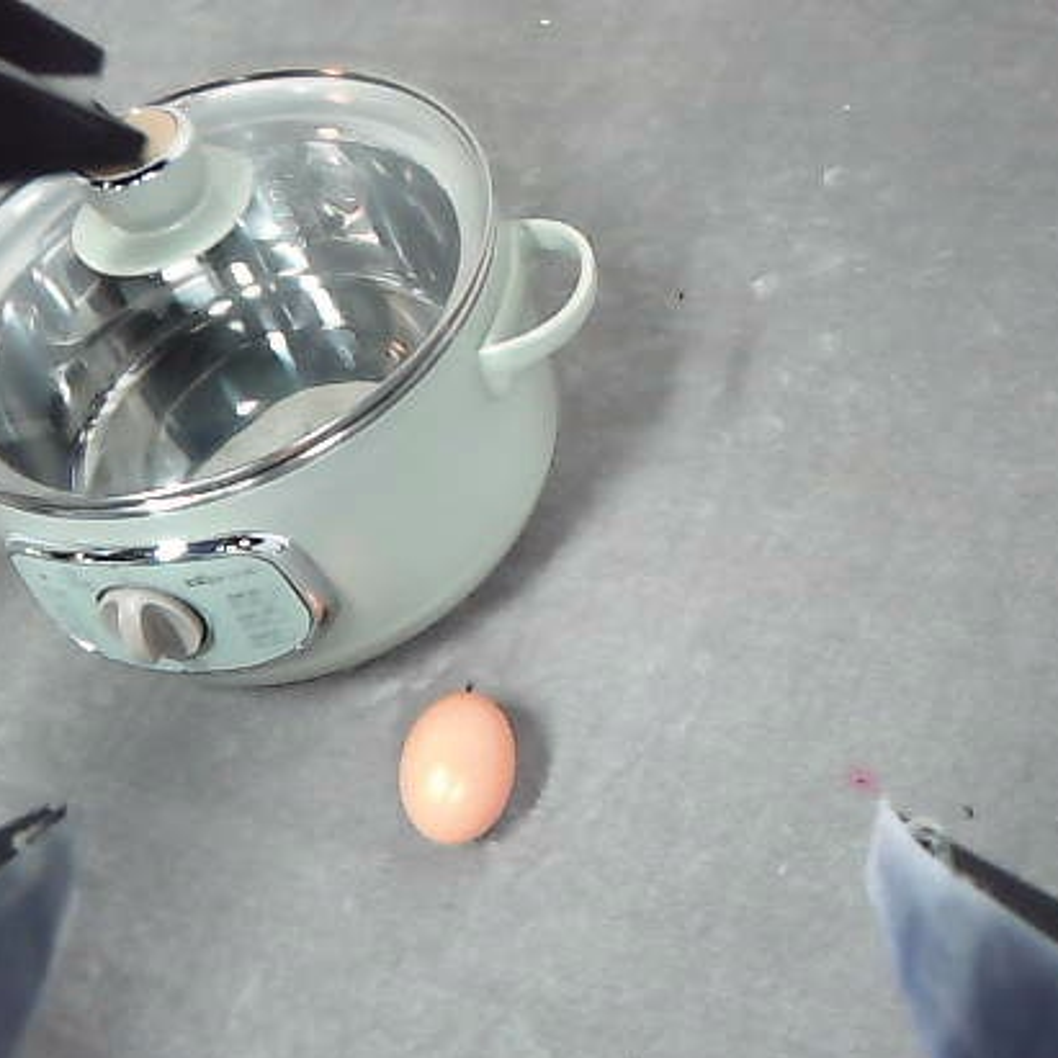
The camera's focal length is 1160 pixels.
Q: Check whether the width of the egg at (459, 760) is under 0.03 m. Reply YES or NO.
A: NO.
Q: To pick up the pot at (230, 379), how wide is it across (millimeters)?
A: About 217 mm.
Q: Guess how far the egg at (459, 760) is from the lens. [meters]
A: About 0.417 m.
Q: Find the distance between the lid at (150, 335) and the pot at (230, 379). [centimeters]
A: About 4.0 cm.
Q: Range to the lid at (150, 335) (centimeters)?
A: About 51.2 cm.
